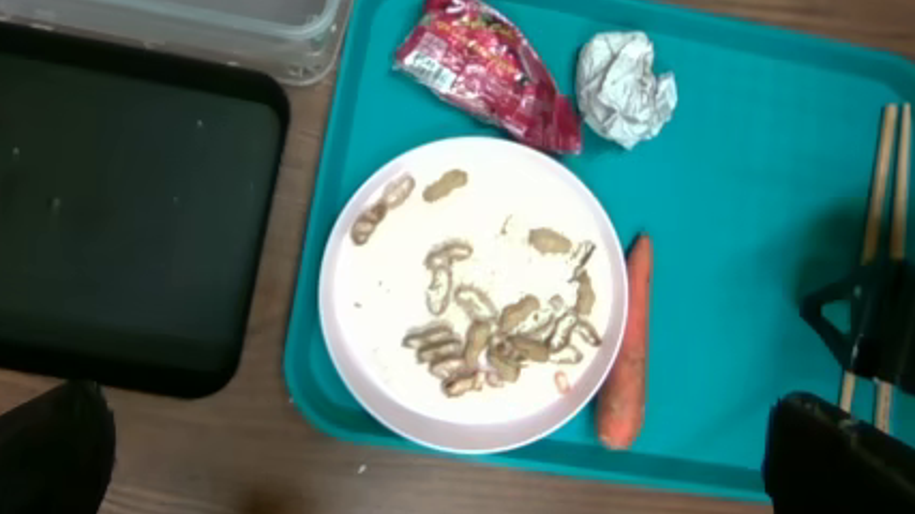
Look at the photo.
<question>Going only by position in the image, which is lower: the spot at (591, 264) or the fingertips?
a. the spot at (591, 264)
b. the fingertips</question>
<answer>b. the fingertips</answer>
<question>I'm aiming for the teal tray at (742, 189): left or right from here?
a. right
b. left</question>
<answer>a. right</answer>
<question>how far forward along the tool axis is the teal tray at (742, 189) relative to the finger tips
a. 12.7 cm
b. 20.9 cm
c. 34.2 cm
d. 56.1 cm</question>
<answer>c. 34.2 cm</answer>
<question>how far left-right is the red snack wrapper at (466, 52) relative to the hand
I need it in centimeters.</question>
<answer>Right by 1.5 cm</answer>
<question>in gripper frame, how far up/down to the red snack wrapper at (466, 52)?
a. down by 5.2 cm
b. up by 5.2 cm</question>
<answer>a. down by 5.2 cm</answer>
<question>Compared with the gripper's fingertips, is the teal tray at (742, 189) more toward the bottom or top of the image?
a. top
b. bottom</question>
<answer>a. top</answer>
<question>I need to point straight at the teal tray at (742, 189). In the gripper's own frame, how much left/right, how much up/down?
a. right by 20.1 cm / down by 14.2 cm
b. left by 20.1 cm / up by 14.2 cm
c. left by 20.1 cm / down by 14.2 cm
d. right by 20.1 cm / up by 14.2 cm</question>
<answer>a. right by 20.1 cm / down by 14.2 cm</answer>
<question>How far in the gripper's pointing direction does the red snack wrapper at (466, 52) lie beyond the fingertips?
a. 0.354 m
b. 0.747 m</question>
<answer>a. 0.354 m</answer>
